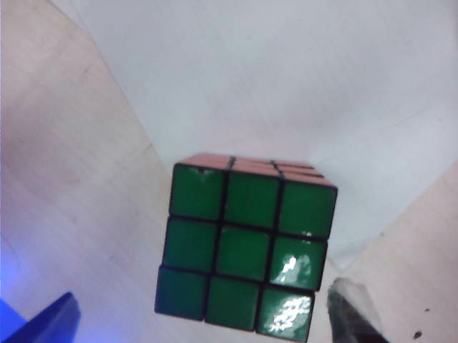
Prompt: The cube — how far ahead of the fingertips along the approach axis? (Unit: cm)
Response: About 2.3 cm

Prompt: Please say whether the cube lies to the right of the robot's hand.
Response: Yes

